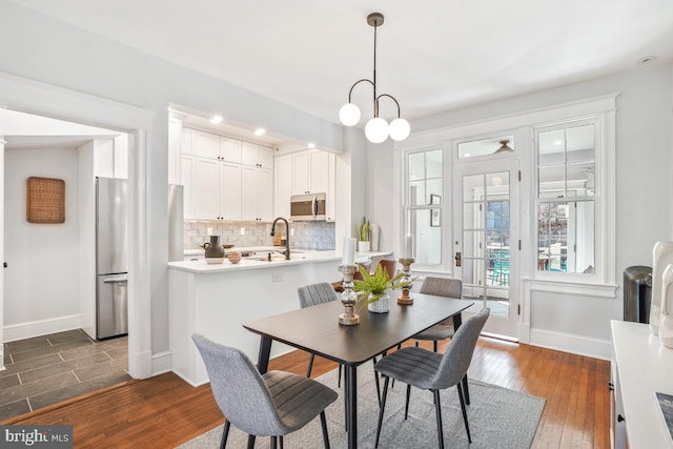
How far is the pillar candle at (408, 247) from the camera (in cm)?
253.7
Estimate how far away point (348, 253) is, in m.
1.902
